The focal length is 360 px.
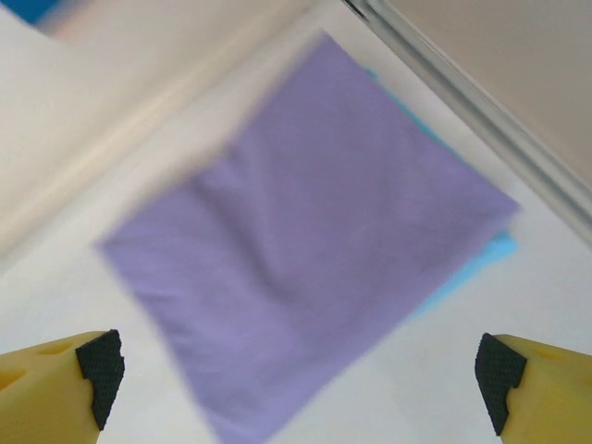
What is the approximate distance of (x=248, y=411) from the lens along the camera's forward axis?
0.265m

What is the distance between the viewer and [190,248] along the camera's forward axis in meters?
0.317

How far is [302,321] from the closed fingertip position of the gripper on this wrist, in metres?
0.183

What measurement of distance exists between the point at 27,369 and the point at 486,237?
261 millimetres

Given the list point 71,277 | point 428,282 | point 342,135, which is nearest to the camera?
point 428,282

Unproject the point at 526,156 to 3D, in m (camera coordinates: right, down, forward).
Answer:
(0.184, -0.052, 0.285)

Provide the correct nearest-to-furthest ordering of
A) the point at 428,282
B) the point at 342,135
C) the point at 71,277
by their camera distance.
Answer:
the point at 428,282
the point at 342,135
the point at 71,277

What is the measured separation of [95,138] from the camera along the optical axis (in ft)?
1.269

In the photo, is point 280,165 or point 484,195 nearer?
point 484,195

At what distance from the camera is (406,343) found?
10.70 inches

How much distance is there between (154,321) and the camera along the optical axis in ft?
1.011

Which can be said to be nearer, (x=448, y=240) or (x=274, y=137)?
(x=448, y=240)

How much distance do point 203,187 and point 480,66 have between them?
26.1 cm

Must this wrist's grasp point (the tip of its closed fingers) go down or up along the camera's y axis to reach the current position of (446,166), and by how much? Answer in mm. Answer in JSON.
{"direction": "up", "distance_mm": 77}

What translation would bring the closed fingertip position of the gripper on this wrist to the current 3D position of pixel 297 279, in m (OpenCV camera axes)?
(0.001, 0.011, 0.189)

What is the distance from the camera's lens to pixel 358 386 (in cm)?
27.5

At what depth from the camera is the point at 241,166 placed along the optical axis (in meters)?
0.331

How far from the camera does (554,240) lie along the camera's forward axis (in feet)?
0.847

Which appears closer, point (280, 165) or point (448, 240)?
point (448, 240)

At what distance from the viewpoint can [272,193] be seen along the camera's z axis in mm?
311

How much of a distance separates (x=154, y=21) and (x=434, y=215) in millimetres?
294

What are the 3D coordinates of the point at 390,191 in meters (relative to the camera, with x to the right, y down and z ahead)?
(0.076, -0.024, 0.285)

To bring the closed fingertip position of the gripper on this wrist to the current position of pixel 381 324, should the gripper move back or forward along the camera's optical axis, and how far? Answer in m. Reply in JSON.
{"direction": "forward", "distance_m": 0.165}

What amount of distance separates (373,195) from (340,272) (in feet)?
0.216

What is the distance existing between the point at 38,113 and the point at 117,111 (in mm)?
69

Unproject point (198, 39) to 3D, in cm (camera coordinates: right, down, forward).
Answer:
(-9.6, -18.3, 36.1)

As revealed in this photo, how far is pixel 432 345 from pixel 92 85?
0.373 meters
